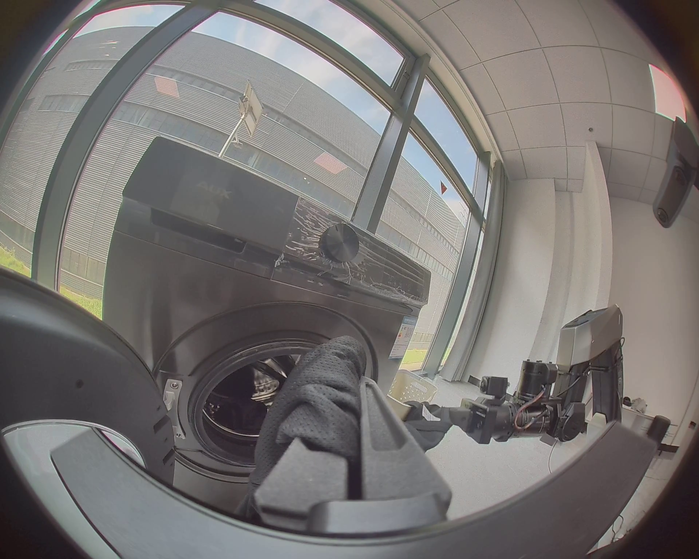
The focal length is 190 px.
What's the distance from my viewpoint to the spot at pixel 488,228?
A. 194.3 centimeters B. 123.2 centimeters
A

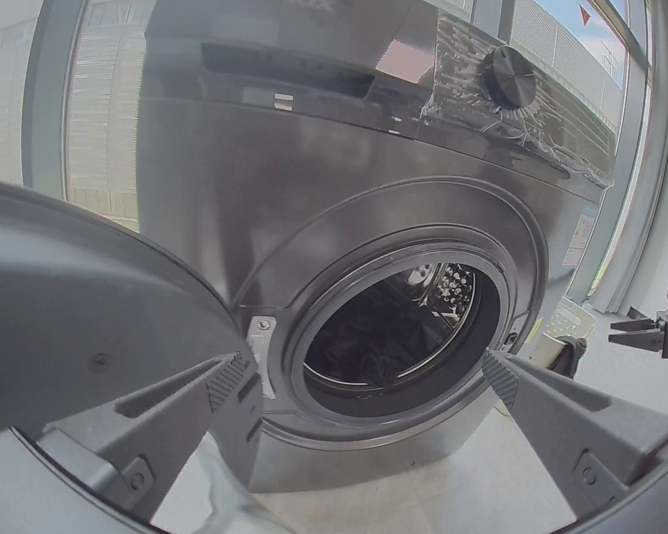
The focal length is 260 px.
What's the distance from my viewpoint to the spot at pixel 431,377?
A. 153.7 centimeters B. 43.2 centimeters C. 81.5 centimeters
B

